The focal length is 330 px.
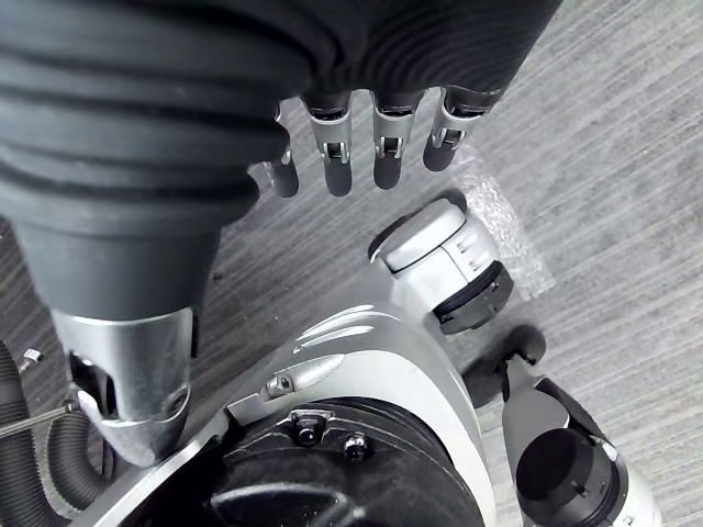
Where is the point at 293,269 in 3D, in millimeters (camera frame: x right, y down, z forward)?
(-96, -15, 657)

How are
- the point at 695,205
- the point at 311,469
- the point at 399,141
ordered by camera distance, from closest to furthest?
1. the point at 311,469
2. the point at 399,141
3. the point at 695,205

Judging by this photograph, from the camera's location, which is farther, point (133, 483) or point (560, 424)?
point (560, 424)

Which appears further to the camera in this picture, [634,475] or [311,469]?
[634,475]

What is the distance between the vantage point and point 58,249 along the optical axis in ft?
0.143

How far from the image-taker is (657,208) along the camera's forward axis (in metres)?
0.503

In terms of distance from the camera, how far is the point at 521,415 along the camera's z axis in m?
0.434

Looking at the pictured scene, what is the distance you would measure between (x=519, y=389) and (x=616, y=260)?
0.263 m

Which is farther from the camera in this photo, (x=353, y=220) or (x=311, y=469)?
(x=353, y=220)

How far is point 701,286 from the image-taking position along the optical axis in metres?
0.505

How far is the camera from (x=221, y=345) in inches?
28.61

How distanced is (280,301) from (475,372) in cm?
39.4

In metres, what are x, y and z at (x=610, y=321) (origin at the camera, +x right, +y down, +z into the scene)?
(0.439, 0.073, 0.543)

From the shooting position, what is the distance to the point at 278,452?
103 millimetres

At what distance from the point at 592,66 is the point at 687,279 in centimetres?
35.9

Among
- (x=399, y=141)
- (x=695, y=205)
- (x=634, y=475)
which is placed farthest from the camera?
(x=695, y=205)

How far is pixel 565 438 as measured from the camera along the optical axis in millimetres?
346

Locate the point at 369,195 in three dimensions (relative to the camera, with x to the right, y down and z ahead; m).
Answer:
(0.050, -0.147, 0.601)

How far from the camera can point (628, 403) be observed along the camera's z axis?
55.5cm

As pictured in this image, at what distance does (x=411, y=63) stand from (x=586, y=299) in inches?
24.43

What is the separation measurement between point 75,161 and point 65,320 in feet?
0.089

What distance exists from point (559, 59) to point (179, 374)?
0.663m

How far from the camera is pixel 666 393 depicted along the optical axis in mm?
539
